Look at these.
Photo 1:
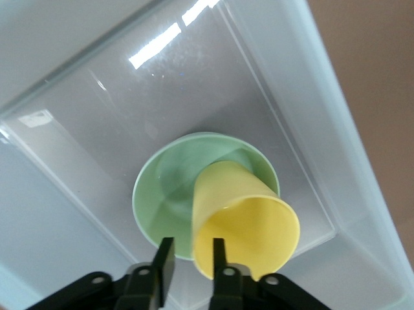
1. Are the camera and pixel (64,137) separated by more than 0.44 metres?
no
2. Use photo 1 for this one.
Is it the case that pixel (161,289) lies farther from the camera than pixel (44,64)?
no
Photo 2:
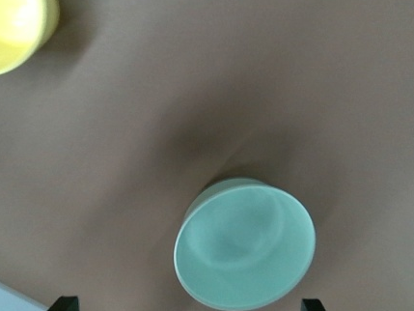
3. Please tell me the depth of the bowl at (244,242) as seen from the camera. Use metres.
approx. 0.345 metres
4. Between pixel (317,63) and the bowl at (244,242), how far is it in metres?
approx. 0.171 metres
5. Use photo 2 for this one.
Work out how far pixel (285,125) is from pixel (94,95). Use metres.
approx. 0.157 metres
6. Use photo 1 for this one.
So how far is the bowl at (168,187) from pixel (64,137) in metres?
approx. 0.101 metres
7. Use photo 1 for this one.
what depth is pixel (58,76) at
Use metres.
approx. 0.199 metres
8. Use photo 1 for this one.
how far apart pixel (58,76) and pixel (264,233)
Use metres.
approx. 0.207 metres
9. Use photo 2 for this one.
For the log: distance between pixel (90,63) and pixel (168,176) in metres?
approx. 0.109 metres
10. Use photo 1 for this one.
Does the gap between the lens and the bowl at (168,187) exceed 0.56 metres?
no
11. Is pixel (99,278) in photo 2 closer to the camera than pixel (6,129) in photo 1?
no
